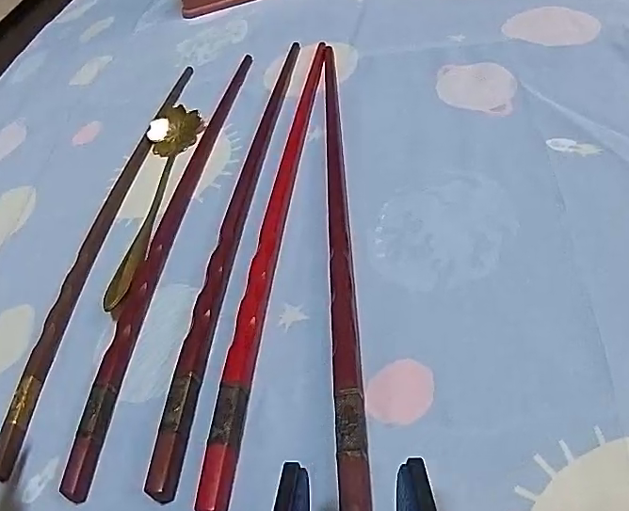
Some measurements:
- Give the depth of pixel 272,327 relative to the camera. Measure in cm.
= 18.2
- For this image, is pixel 101,367 less than 44 cm away from the camera? Return a boolean.
= true
- ok so pixel 256,263 and pixel 466,7, which one is further away from the camera in this shot
= pixel 466,7
- depth of pixel 410,471
Measure in cm.
= 11.3
- I need to know if pixel 246,272 is closer than 9.7 cm to the camera. Return a boolean.
= false
- What's the camera's distance to pixel 533,274 in cm?
= 16.7
- Kindly provide the distance between pixel 533,274 and pixel 256,263. Measure in cm.
= 9.2
- How far is pixel 101,367 from pixel 246,272 in cm?
= 6.1
